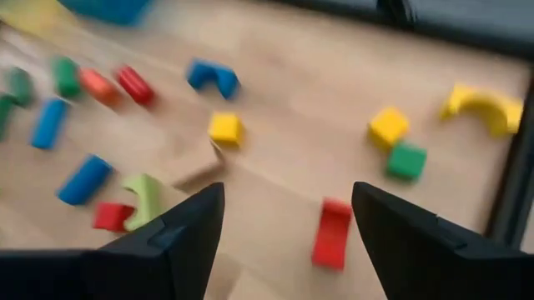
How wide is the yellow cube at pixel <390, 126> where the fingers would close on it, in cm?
4.1 cm.
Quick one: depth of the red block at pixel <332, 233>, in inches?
10.5 in.
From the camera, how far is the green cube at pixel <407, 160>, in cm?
26.1 cm.
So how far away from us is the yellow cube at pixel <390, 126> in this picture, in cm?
27.8 cm.
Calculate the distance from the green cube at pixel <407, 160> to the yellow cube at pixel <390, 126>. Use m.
0.040 m.
